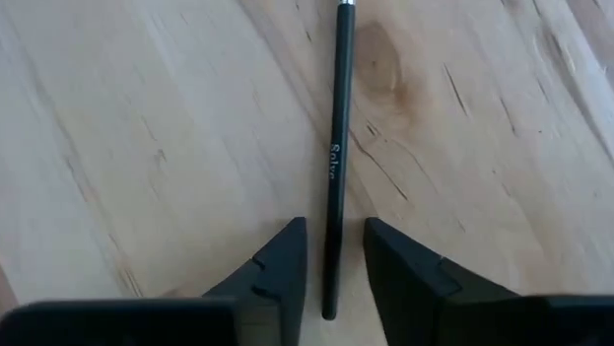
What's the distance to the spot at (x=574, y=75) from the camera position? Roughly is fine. 8 centimetres
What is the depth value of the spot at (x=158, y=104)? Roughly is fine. 8 centimetres
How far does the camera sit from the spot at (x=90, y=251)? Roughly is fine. 8 centimetres
